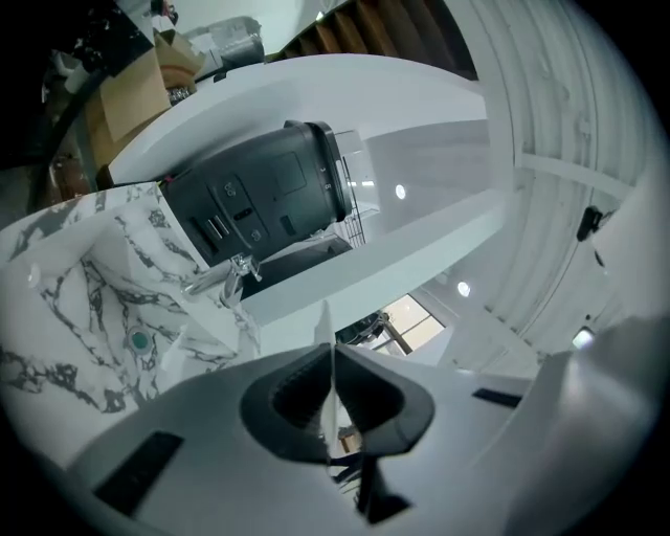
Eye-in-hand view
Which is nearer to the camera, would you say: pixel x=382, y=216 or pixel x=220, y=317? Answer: Pixel x=220, y=317.
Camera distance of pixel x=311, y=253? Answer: 1.05m.
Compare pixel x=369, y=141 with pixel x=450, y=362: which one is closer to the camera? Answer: Pixel x=450, y=362.
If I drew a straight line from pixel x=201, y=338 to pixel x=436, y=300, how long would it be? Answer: 6.68m.
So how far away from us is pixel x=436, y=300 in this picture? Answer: 5.34m.
